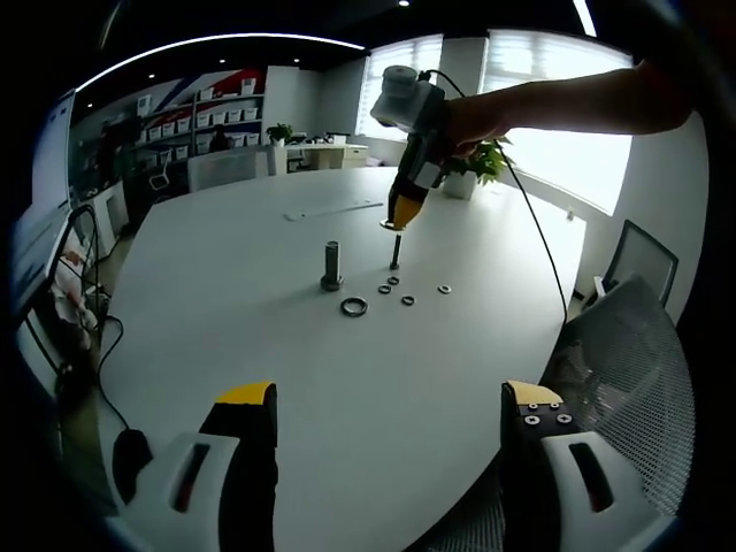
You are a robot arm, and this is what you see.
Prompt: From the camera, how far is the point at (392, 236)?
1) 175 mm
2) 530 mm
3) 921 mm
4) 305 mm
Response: 2

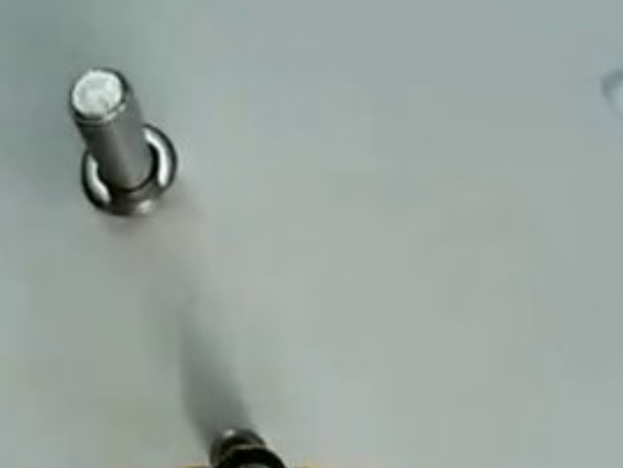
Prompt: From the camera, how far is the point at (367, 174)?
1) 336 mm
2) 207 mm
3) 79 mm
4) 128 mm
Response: 2

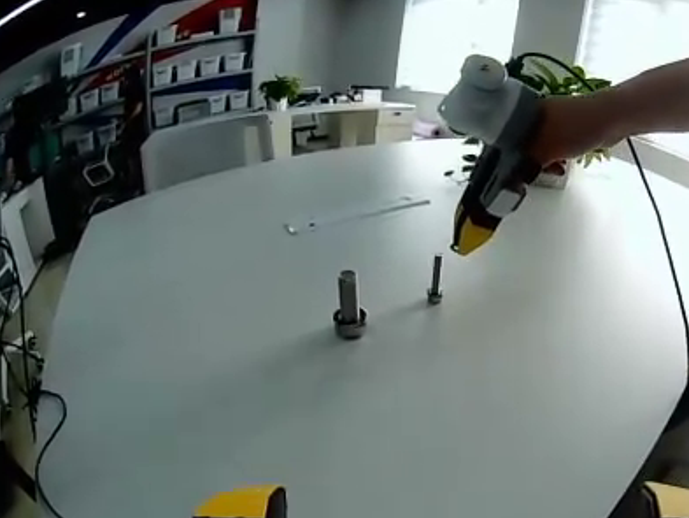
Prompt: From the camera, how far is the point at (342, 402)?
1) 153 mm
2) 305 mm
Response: 2

